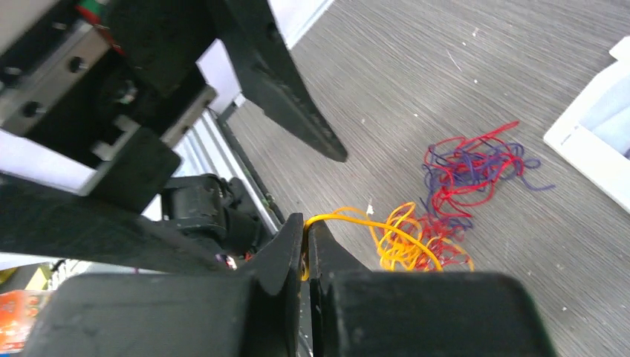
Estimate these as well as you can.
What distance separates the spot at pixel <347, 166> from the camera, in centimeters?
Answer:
Its depth is about 41.9 cm.
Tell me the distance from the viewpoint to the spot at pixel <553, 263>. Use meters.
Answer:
Roughly 0.276 m from the viewpoint.
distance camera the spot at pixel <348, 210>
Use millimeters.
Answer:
Close to 399 mm.
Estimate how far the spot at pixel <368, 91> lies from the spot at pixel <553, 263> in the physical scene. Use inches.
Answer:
approx 11.2 in
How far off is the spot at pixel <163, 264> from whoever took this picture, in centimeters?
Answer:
Depth: 13.6 cm.
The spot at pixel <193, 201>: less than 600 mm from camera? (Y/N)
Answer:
Y
